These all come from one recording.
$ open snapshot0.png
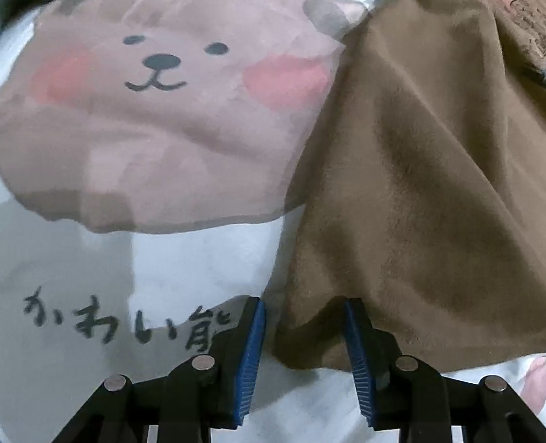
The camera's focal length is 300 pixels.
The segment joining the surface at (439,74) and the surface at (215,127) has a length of 11.9 centimeters.
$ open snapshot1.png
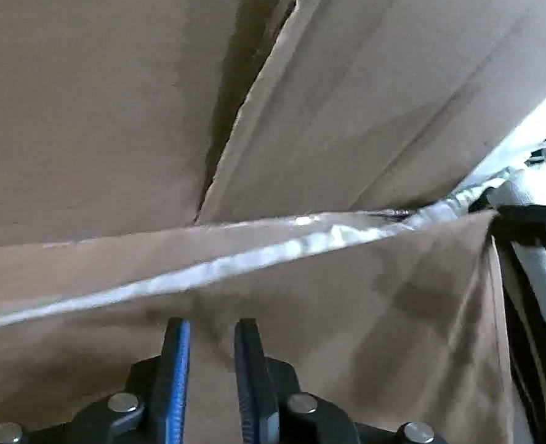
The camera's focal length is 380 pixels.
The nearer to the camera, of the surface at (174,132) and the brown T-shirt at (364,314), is the surface at (174,132).
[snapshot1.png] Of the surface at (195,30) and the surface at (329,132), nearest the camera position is the surface at (195,30).
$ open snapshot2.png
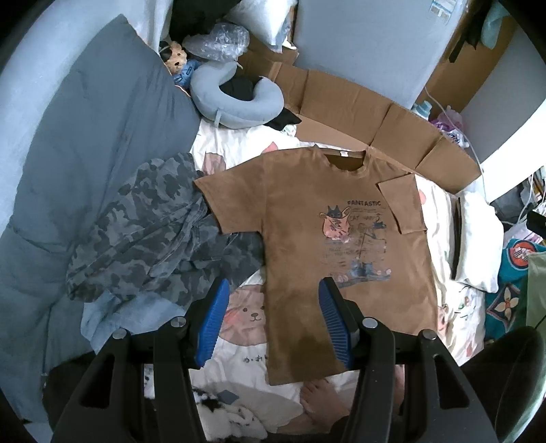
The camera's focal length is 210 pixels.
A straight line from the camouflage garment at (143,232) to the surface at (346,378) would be 60.6 centimeters long.
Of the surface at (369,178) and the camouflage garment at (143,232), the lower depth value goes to the camouflage garment at (143,232).
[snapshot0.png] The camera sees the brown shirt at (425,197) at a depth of 11.8 centimeters.
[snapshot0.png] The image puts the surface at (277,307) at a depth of 11.6 centimeters.
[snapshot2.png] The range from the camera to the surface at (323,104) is 66.5 centimeters.
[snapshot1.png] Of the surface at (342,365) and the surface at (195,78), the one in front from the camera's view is the surface at (195,78).
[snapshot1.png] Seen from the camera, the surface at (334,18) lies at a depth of 12.7 centimeters.
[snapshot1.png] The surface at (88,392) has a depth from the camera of 12.5 centimeters.
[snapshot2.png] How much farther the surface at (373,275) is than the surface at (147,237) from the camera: 13.8 centimeters.
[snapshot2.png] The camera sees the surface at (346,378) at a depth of 43.0 centimeters.
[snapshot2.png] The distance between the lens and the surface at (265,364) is 43.6 centimeters.
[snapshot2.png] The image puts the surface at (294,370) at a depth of 43.2 centimeters.
